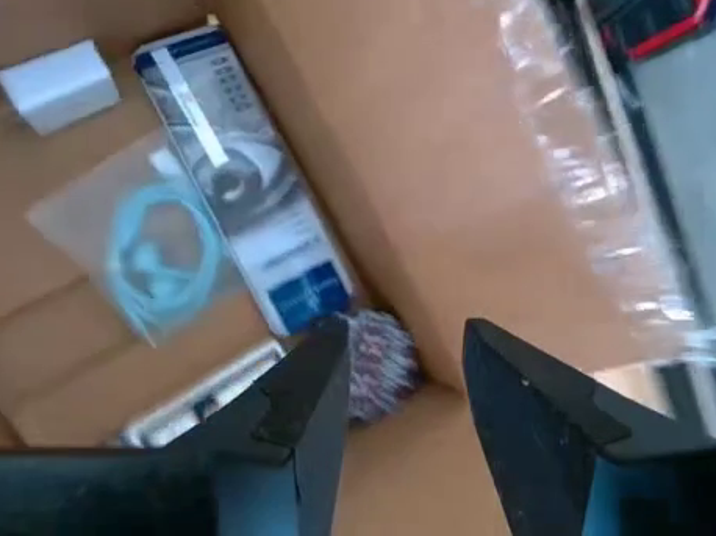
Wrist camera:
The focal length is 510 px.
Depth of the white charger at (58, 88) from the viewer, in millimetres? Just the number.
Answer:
234
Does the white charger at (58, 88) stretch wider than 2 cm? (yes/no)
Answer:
yes
